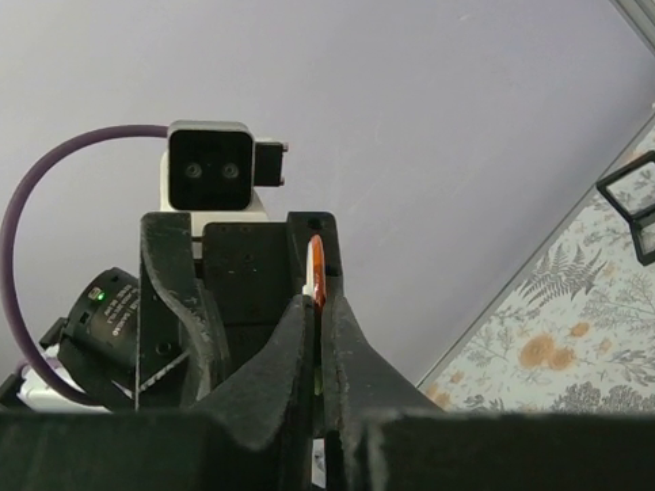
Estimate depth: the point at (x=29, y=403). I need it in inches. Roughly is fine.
Around 19 in.
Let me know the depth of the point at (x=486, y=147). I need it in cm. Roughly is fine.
Around 85 cm.
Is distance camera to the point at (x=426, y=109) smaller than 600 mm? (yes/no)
No.
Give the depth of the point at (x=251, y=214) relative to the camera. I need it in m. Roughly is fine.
Around 0.30 m.
